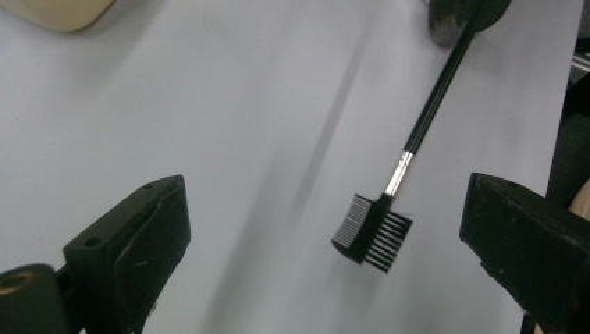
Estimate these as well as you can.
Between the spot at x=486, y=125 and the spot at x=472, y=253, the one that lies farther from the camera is the spot at x=486, y=125.
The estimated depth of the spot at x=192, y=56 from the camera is 19.0 centimeters.
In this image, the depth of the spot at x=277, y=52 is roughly 19.7 centimeters.
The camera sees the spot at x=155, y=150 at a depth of 16.9 centimeters.
